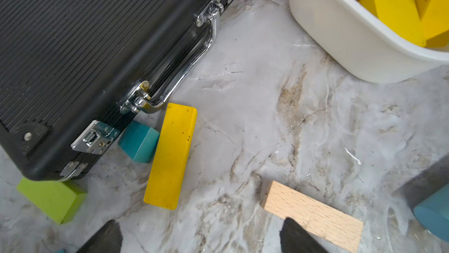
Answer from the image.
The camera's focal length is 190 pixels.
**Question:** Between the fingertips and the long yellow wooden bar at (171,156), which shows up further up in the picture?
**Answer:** The long yellow wooden bar at (171,156).

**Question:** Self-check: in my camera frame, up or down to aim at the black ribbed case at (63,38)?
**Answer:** up

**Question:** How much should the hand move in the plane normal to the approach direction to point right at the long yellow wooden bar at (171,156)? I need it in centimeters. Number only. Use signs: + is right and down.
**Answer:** [-2.8, 2.2]

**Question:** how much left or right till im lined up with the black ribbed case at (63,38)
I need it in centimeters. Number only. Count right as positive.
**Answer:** -11.8

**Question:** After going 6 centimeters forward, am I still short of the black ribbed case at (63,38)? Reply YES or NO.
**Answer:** YES.

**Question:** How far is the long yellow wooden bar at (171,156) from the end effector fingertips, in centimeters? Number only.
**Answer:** 9.0

